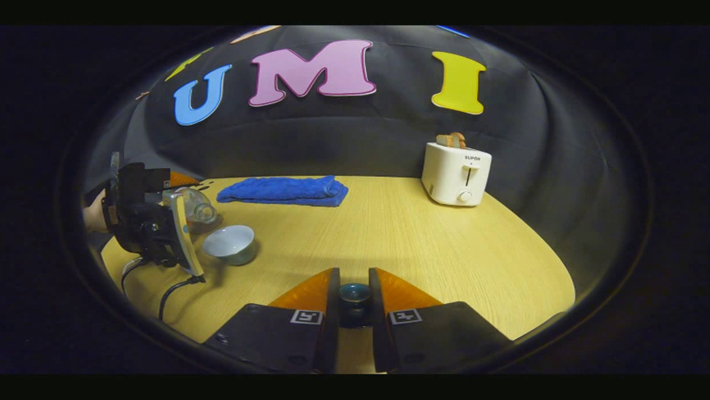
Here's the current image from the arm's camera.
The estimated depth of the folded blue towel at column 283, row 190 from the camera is 46.6 cm.
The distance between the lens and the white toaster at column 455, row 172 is 36.4 cm.
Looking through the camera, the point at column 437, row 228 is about 33.9 cm away.
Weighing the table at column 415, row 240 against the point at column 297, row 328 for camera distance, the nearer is the point at column 297, row 328.
